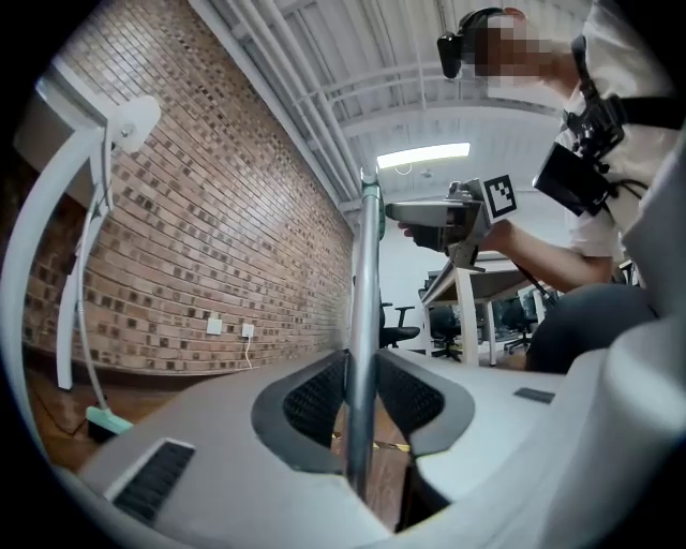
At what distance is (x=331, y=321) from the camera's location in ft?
6.98

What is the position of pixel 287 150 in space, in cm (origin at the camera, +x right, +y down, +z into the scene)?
(-66.9, -128.4, 143.6)

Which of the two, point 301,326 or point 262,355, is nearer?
point 262,355

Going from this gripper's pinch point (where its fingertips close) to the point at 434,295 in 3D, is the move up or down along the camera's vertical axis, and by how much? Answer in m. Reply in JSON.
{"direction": "down", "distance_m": 0.133}

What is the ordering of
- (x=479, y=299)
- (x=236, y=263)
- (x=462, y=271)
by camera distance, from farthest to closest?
(x=479, y=299)
(x=236, y=263)
(x=462, y=271)

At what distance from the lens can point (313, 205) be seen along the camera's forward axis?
75.09 inches

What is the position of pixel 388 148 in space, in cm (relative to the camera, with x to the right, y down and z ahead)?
(57.1, -181.1, 203.4)

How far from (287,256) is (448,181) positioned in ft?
9.63

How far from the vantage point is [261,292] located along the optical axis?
112.0cm

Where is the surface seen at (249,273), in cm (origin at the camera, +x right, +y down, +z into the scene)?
(-71.5, 2.8, 103.4)

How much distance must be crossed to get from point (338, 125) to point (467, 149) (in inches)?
59.98

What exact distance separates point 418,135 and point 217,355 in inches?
123.32

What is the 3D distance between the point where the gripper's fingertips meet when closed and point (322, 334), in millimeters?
1933

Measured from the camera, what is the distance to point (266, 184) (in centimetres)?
119.6

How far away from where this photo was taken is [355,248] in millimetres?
3192

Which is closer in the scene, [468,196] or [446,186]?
[468,196]

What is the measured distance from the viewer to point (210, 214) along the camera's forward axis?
765 millimetres

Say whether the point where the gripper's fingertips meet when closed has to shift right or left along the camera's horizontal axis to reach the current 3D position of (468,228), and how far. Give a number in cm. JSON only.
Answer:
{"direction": "right", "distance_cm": 17.0}

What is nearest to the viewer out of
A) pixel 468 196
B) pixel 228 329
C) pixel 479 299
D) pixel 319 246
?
pixel 468 196

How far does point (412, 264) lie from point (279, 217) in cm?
214.3

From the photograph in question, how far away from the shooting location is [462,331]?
0.53 m

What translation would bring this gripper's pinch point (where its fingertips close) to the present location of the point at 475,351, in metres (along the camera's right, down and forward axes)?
(0.457, 0.249, 0.363)

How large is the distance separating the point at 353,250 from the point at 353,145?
1.84 metres

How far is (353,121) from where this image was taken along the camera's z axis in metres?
1.56

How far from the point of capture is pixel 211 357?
684 mm

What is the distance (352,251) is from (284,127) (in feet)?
7.55

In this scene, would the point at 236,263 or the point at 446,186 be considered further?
the point at 446,186
